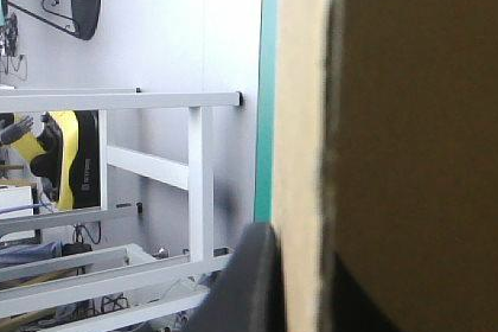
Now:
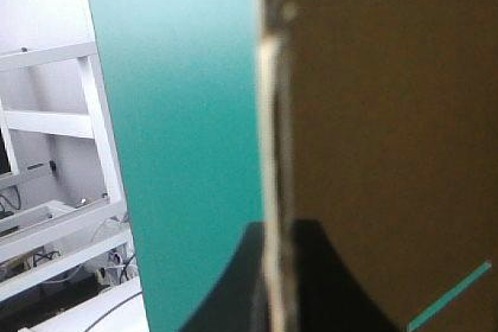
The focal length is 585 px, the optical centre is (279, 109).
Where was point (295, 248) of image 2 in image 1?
on the gripper
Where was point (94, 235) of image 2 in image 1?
[167, 291]
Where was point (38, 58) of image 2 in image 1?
[151, 101]
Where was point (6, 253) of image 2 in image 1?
[79, 293]
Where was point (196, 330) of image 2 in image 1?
on the gripper
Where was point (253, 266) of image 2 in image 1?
on the gripper
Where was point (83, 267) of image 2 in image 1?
[149, 323]
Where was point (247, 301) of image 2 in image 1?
on the gripper
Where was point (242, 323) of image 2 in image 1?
on the gripper
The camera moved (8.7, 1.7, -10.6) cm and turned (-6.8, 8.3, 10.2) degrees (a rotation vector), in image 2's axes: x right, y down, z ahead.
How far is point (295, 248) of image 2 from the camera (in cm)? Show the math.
Same point in image 1: it moves with the camera, so can't triangulate
Depth ~ 10.3 cm
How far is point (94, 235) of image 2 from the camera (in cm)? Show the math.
Same point in image 1: (167, 291)
Lens distortion: small
Corrected for the turn = (167, 291) rotated by (6.8, -8.3, -10.2) degrees = (110, 247)
Disparity in x = 110 - 94 = 16 px
Pixels from centre = 110 - 279 = -169 px
Depth = (focal length * move right - pixels from centre * move ahead) / disparity = (585 * 8.7 - (-169) * (-10.6)) / 16 = (5089.5 - 1791.4) / 16 = 3298.1 / 16 = 206.1 cm
